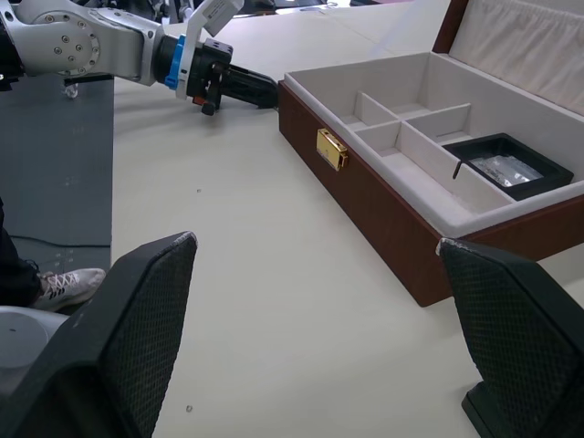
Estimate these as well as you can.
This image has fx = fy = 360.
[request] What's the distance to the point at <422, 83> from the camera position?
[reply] 36.8 cm from the camera.
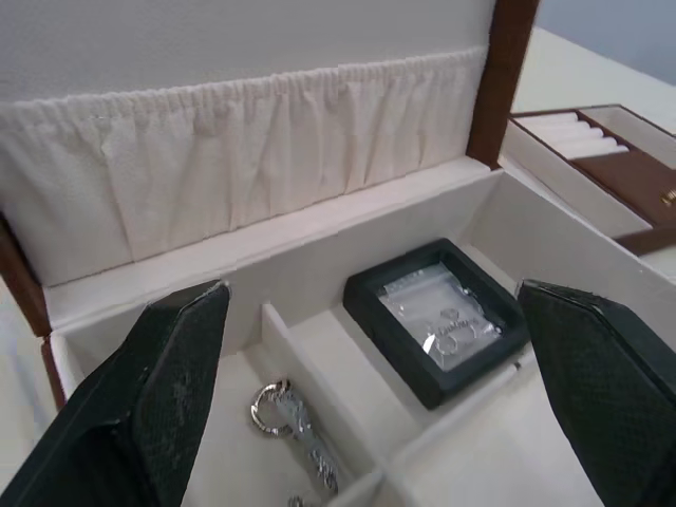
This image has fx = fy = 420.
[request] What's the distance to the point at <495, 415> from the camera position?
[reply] 17.4 cm from the camera.
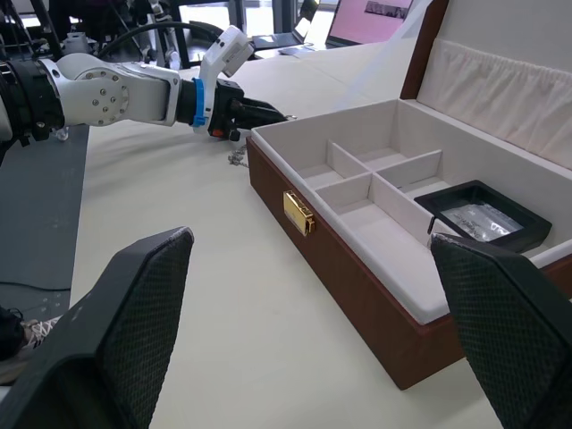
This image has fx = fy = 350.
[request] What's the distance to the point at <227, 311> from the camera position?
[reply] 22.3 cm from the camera.
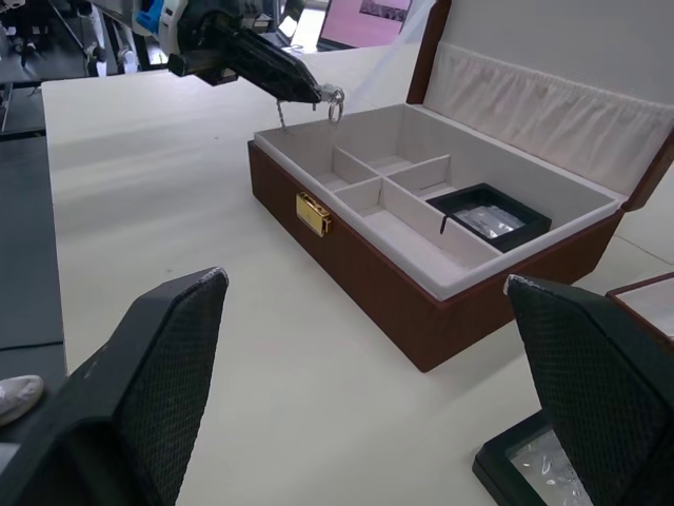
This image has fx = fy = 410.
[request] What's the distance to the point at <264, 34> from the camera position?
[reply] 30.6 cm from the camera.
